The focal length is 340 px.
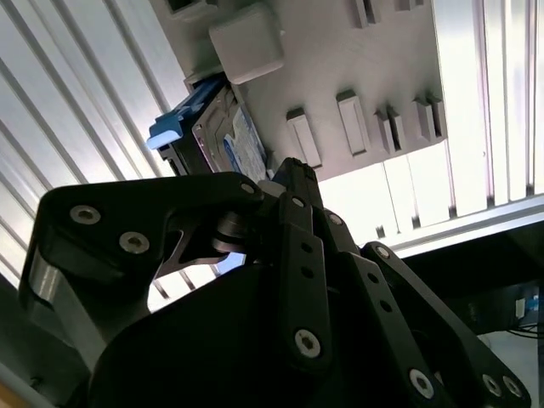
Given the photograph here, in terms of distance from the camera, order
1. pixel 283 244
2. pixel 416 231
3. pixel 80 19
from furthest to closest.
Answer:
pixel 416 231 > pixel 80 19 > pixel 283 244

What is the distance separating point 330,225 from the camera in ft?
0.39

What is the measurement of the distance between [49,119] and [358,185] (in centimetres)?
30.8

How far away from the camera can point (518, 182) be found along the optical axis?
0.34 meters

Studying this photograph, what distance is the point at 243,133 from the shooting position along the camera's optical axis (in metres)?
0.26

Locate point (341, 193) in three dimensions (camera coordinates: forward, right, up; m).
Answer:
(0.352, 0.073, 0.009)

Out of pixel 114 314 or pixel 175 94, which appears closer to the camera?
pixel 114 314

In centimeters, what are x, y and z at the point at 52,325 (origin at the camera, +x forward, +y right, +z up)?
(8.0, -5.3, -3.0)

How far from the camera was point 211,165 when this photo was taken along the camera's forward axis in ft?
0.56

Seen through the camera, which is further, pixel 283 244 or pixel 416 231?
pixel 416 231

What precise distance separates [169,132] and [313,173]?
2.68 inches

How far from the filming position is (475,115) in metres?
0.31

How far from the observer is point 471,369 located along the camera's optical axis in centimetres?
7.8

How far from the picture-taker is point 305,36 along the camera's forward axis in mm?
272

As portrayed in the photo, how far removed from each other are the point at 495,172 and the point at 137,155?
35.9 centimetres

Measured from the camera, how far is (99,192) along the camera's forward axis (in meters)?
0.09

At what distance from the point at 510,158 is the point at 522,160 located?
13mm

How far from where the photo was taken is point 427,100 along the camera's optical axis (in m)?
0.29

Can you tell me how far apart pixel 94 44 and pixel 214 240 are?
0.850 feet

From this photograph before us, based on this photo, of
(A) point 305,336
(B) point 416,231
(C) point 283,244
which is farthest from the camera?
(B) point 416,231

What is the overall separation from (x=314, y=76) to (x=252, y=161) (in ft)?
0.32

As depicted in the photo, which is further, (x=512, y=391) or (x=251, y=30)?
(x=251, y=30)

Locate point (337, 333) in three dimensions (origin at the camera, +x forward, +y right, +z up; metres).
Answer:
(0.079, 0.016, -0.031)
